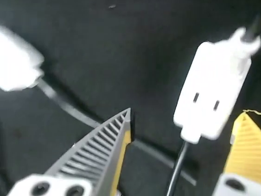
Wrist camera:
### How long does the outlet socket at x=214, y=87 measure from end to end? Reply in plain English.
I'd say 7.6 cm.

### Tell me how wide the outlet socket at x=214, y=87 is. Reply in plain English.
About 2.9 cm, judging by the image.

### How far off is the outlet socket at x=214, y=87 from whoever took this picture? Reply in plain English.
Roughly 11.4 cm.

